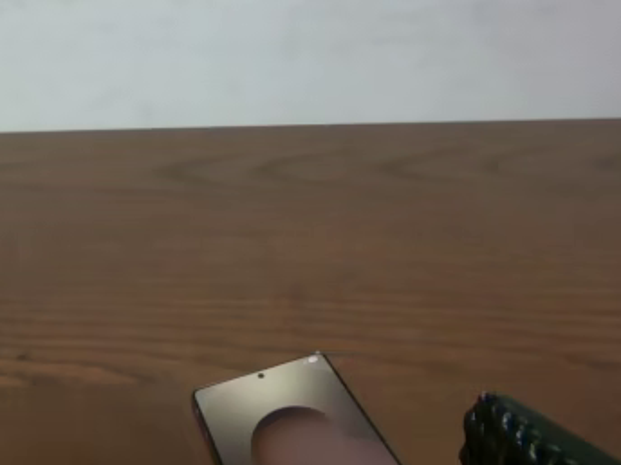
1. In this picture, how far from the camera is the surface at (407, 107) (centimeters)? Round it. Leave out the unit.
63
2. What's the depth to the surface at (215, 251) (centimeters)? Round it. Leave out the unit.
42
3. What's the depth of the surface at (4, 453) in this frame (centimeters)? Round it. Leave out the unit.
26
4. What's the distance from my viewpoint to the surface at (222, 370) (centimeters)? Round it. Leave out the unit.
32
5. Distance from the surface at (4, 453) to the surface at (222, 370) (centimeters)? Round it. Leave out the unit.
12
